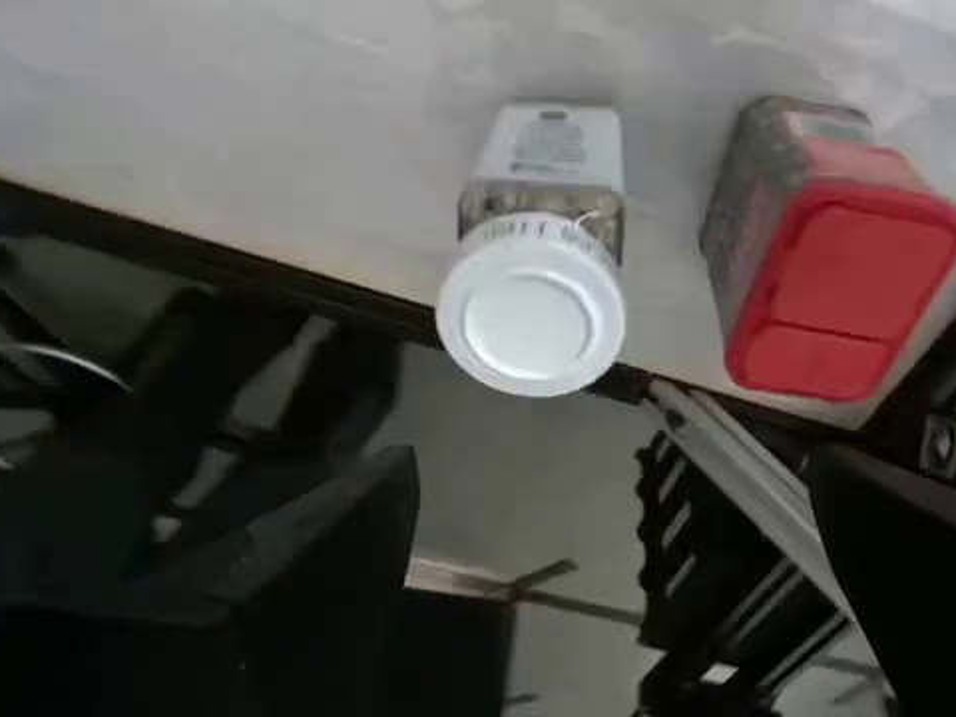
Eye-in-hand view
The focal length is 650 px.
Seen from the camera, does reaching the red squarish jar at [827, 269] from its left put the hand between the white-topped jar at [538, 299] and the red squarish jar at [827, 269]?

yes

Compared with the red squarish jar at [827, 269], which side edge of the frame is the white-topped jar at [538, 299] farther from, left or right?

right

